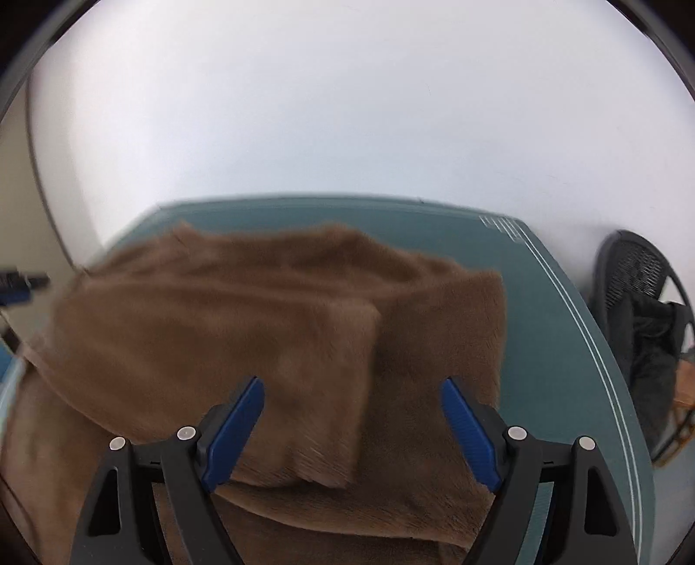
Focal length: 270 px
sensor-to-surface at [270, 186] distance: 16.7 inches.
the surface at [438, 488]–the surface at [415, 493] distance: 0.5 inches.
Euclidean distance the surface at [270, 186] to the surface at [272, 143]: 3.1 inches.
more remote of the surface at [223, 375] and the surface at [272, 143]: The surface at [272, 143].
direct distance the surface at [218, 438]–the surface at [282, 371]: 3.5 inches.
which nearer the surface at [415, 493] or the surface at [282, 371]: The surface at [415, 493].
